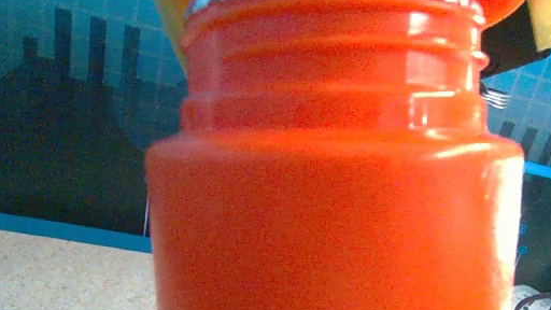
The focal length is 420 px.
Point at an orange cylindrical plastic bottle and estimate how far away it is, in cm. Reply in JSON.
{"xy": [334, 191], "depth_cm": 4.8}
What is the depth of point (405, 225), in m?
0.049
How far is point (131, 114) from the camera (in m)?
0.596
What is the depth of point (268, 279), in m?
0.050
